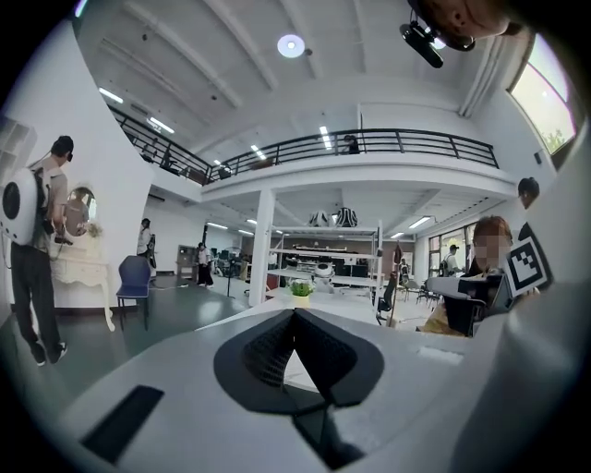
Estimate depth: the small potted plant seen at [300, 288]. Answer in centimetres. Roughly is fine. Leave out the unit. 84
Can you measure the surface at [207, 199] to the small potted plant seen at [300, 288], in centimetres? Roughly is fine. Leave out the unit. 388
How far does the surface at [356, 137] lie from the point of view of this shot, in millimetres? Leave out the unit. 2360
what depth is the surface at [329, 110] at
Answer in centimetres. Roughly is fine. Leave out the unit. 387
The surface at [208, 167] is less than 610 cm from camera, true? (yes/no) Yes.
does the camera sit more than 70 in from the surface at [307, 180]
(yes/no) Yes.
